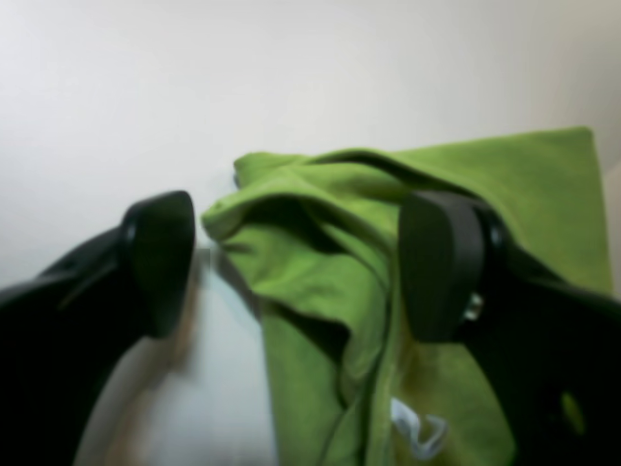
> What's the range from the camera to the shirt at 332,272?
Measured from the camera, the shirt at 332,272 is 0.114 metres away.
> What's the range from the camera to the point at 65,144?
Measured from the camera, the point at 65,144 is 0.114 metres away.
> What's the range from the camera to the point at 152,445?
Measured from the camera, the point at 152,445 is 0.118 metres away.
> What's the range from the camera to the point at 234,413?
Measured from the camera, the point at 234,413 is 0.129 metres away.
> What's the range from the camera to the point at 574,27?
Measured from the camera, the point at 574,27 is 0.277 metres away.
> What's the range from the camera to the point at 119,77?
Measured from the camera, the point at 119,77 is 0.125 metres away.
